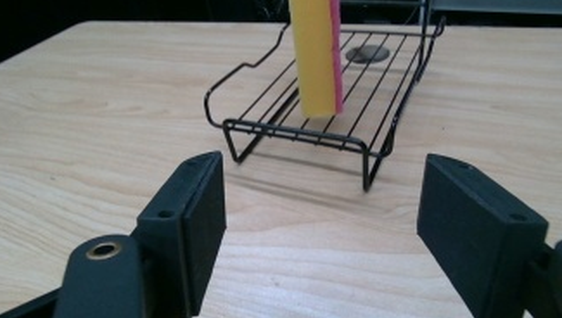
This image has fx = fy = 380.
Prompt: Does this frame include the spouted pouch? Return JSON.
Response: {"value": false}

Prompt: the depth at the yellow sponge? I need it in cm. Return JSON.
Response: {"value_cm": 23.7}

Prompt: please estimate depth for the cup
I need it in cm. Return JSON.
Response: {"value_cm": null}

